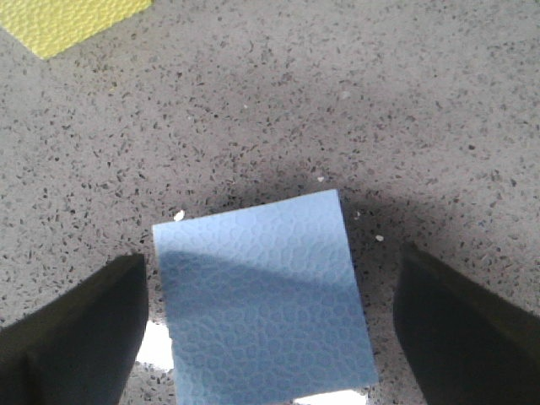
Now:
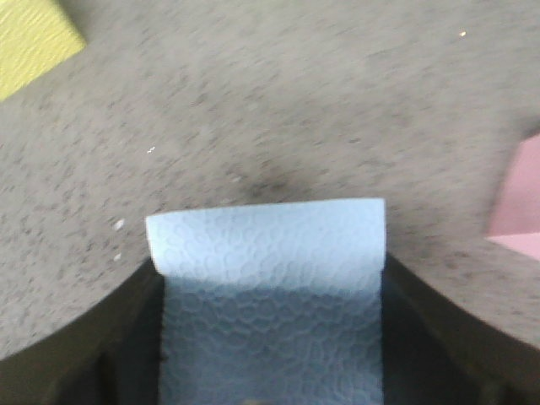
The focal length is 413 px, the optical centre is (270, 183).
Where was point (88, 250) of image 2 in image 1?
[138, 238]
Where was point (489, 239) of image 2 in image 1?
out of view
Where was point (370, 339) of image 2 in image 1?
moved
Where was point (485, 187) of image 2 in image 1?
out of view
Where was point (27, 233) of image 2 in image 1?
[71, 211]
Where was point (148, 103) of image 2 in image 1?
[219, 76]
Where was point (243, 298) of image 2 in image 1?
moved
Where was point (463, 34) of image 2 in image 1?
out of view
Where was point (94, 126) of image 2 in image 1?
[156, 98]
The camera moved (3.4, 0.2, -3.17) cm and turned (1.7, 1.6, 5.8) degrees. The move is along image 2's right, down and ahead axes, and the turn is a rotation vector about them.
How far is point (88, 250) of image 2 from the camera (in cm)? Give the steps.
Same point in image 1: (138, 238)
Lens distortion: small
With the camera's turn undone = (138, 238) rotated by (-1.7, -1.6, -5.8) degrees = (131, 265)
Shift in x = 131 - 88 = 43 px
Pixels from centre = 131 - 270 = -139 px
Depth = (focal length * move right - pixels from centre * move ahead) / shift = (413 * 3.4 - (-139) * (-3.17)) / 43 = (1404.2 - 440.63) / 43 = 963.57 / 43 = 22.4 cm
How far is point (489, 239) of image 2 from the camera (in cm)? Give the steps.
Same point in image 1: out of view, so can't triangulate
Estimated depth ~ 23.2 cm
